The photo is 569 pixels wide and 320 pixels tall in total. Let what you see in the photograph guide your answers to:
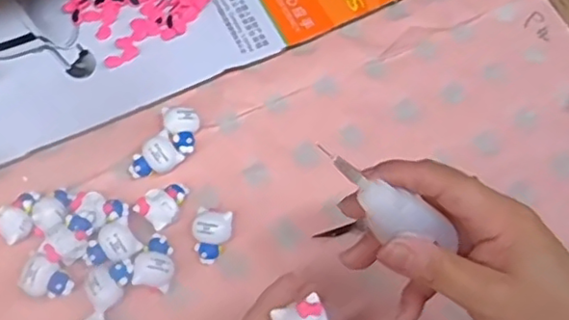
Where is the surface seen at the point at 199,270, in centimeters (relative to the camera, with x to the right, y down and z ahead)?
(-5.5, 7.1, 39.5)

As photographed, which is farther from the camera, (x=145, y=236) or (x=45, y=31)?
(x=45, y=31)

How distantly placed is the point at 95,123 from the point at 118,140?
0.020m

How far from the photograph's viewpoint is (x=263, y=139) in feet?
1.427

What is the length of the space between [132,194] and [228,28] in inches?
5.60

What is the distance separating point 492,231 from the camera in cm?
29.6

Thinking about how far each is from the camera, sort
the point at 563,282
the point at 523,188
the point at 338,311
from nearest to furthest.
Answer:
1. the point at 563,282
2. the point at 338,311
3. the point at 523,188

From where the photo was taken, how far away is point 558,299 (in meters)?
0.295

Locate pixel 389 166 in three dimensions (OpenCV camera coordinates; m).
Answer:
(0.051, 0.003, 0.304)

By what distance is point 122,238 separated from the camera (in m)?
0.380

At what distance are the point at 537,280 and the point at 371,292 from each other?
12.6 centimetres

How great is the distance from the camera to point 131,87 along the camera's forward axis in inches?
16.75

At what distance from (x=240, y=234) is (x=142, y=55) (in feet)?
0.479

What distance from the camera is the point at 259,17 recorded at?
0.460m

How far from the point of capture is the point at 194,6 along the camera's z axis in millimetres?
455

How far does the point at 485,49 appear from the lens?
1.589 feet

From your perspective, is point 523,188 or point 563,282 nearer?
point 563,282

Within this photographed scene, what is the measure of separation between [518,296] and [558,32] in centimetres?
28.3

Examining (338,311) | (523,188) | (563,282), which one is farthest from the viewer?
(523,188)

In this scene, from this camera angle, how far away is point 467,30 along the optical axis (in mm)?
491

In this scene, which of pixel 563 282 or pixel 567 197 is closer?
pixel 563 282

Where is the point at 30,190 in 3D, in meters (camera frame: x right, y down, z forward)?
(-0.169, 0.020, 0.403)

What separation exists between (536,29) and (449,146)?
0.139 meters
